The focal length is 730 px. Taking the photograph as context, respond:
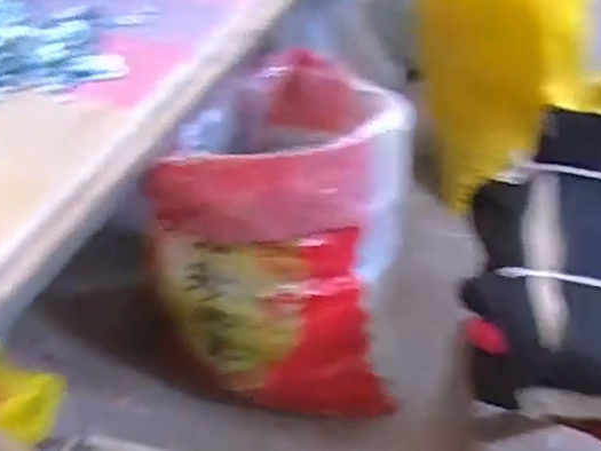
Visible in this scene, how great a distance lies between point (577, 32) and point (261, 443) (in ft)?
2.455

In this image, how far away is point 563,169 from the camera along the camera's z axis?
0.862 metres

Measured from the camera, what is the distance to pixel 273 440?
973 mm

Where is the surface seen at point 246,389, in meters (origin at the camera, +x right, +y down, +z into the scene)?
(-0.072, 0.219, 0.972)

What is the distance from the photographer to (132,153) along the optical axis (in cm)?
59.5

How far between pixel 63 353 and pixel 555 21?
0.812 metres

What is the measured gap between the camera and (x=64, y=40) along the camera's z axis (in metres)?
0.713

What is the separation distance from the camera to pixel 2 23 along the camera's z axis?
71.2 centimetres

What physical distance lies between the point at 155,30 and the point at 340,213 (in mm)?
270

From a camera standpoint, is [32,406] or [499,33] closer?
[32,406]

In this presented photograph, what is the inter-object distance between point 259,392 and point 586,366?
19.02 inches

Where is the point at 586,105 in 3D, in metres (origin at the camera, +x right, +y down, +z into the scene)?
(0.485, -0.203, 1.268)

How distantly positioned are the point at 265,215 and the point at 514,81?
0.491 meters

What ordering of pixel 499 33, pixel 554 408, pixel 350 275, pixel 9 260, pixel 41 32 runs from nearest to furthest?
1. pixel 9 260
2. pixel 554 408
3. pixel 41 32
4. pixel 350 275
5. pixel 499 33

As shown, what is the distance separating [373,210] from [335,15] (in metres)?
0.562

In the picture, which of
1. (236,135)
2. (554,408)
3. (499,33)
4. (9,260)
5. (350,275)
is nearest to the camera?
(9,260)

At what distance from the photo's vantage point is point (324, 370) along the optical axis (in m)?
0.889

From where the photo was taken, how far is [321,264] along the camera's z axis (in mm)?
816

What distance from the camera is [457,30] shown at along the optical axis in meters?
1.053

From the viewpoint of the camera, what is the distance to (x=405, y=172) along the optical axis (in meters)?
0.824

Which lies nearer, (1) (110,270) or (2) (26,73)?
(2) (26,73)

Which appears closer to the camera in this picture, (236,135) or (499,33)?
(236,135)

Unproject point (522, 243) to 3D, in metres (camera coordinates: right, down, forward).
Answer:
(0.226, 0.018, 0.757)
